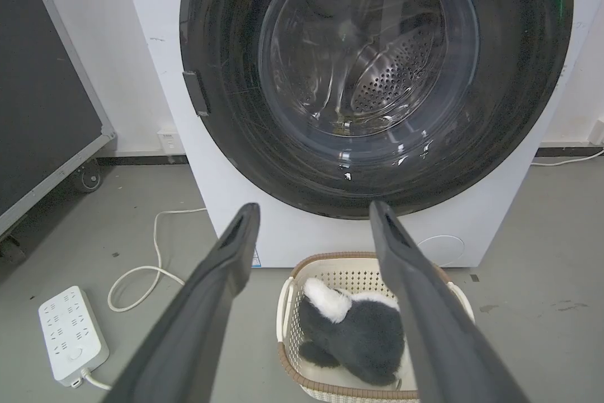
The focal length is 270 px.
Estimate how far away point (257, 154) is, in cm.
43.8
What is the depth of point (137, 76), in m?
0.93
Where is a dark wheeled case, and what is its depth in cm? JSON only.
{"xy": [22, 112], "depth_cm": 72.0}
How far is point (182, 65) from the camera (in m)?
0.36
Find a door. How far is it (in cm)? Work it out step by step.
Position in the image: (526, 112)
Edges: (196, 109), (542, 109)
Size in the image = 542 - 196 = 346 px
Real size ≈ 47.6 cm
Depth = focal length * real size / size in the image = 270 * 47.6 / 346 = 37.1 cm
